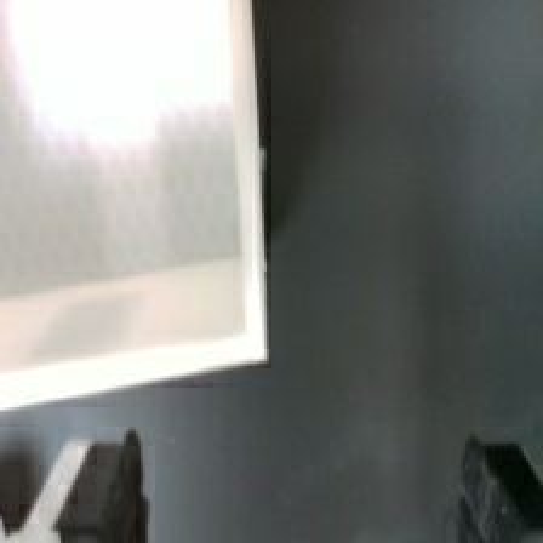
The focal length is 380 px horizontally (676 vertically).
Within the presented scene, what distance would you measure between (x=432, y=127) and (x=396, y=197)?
0.02 m

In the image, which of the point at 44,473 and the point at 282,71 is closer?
the point at 282,71

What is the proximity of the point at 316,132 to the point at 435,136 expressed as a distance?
1.65 inches

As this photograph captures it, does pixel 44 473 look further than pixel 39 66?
Yes

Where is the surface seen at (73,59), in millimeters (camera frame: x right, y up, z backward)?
(-65, 38, -125)

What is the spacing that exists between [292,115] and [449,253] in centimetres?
6.6

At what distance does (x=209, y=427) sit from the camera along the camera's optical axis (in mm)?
152

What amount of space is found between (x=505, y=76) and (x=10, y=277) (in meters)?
0.18

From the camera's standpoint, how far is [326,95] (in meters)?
0.13

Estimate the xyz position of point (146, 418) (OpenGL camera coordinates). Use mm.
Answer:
(-50, -33, -149)

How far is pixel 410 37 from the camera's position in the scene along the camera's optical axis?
5.06 inches

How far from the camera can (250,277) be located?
0.10 metres

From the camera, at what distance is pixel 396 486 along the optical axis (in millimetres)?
161

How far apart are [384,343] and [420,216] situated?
30 millimetres

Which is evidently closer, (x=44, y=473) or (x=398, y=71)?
(x=398, y=71)

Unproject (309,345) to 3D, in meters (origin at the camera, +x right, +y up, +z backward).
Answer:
(0.013, -0.017, -0.147)

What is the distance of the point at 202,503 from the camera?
158 millimetres

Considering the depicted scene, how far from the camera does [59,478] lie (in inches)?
2.91

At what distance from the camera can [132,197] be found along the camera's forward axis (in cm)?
13.4

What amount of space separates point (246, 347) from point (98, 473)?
1.56 inches

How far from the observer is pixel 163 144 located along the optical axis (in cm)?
13.1
